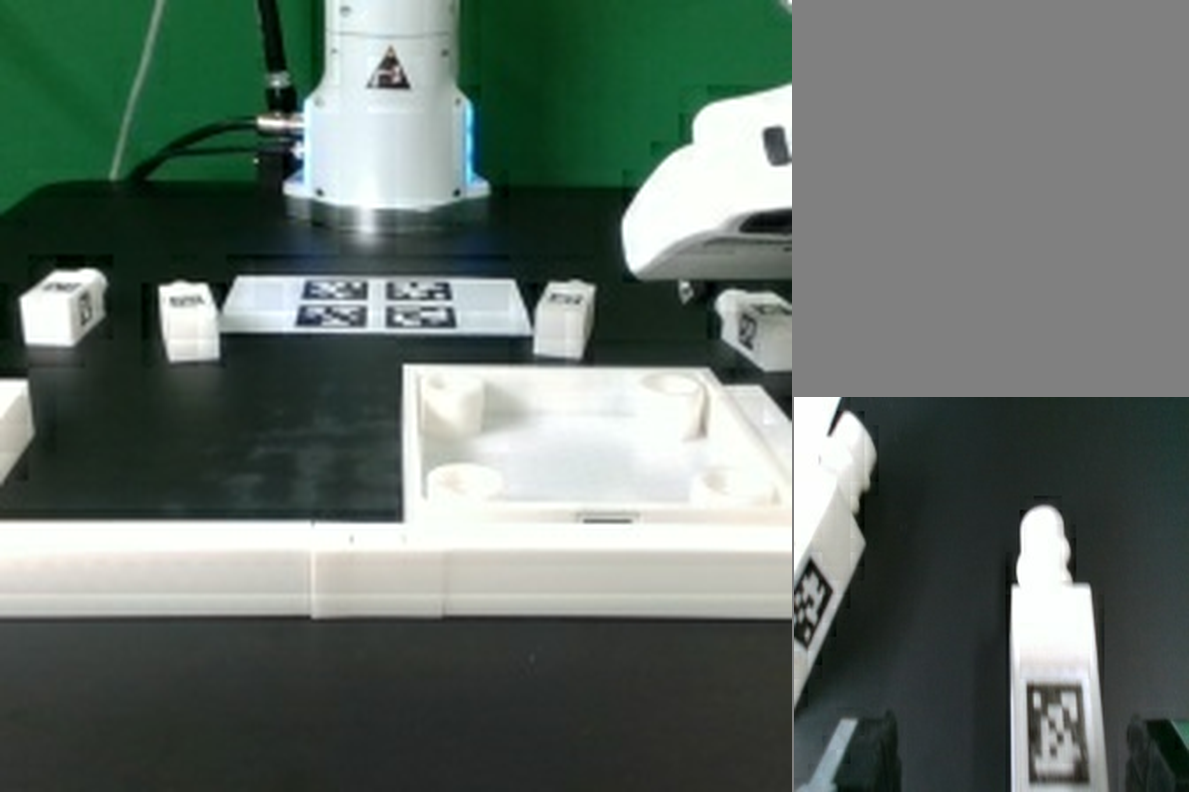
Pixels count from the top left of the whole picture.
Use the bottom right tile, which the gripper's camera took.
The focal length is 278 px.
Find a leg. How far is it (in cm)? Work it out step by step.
Location: (1054, 644)
Opposite edges: (1010, 649), (1095, 648)
Size in the image = √((1095 - 1010)² + (649 - 648)²) = 85 px
Actual size ≈ 3.1 cm
Depth = focal length × actual size / size in the image = 278 × 3.1 / 85 = 10.1 cm
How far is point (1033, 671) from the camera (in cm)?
10.0
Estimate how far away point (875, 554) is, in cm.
14.9
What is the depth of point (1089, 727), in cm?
9.5
